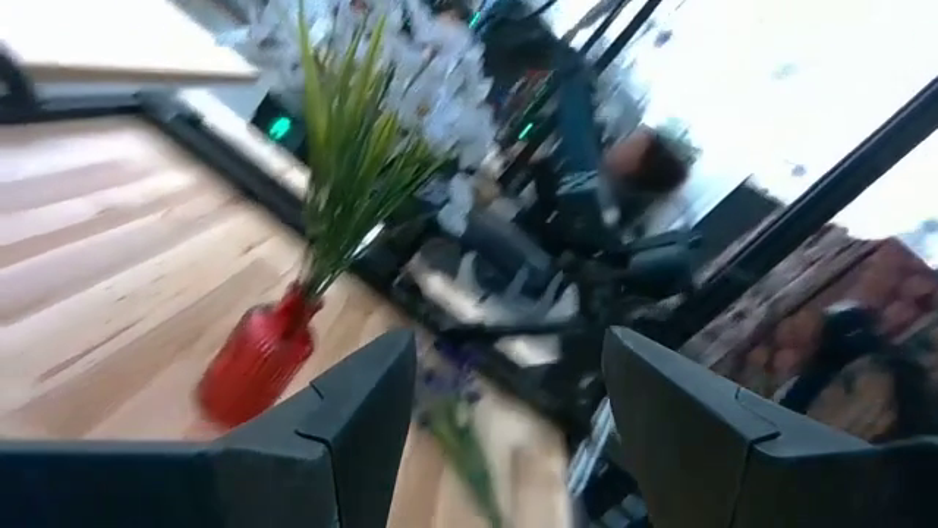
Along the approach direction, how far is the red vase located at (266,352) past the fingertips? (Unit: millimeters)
Roughly 202 mm ahead of the tips.
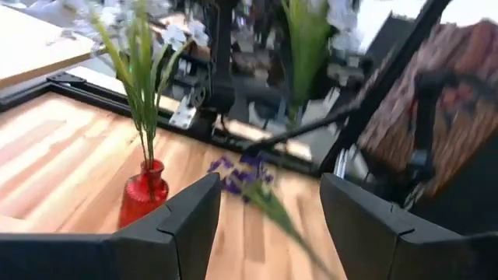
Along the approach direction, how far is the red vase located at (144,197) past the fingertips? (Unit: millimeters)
Roughly 193 mm ahead of the tips.
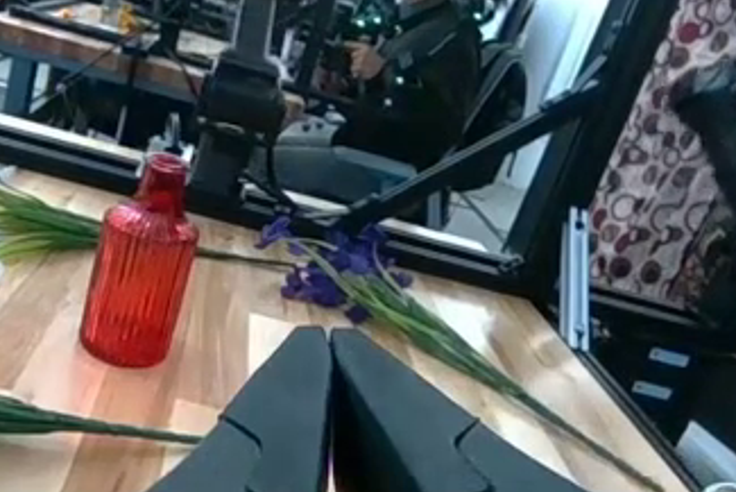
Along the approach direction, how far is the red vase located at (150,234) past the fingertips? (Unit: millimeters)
Roughly 313 mm ahead of the tips.
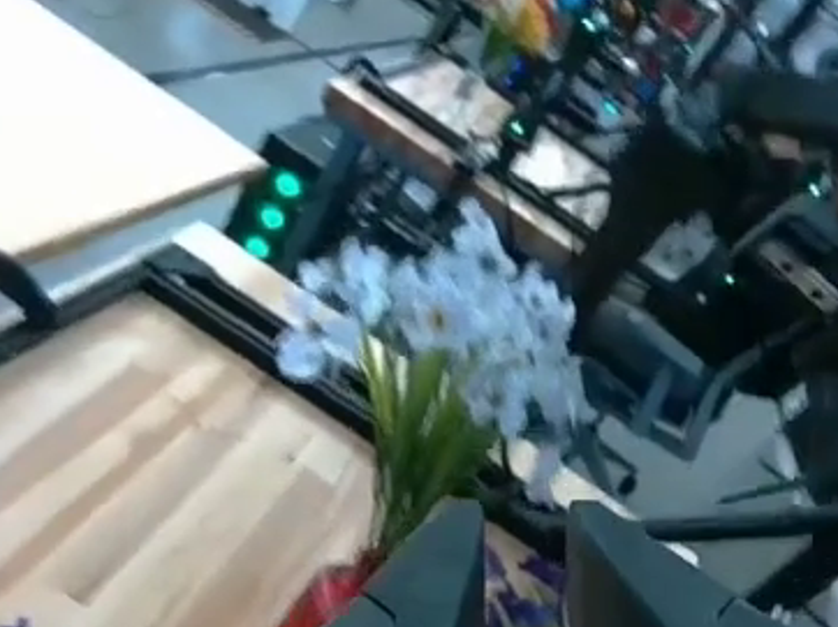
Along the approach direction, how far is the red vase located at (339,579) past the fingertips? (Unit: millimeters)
Roughly 334 mm ahead of the tips.
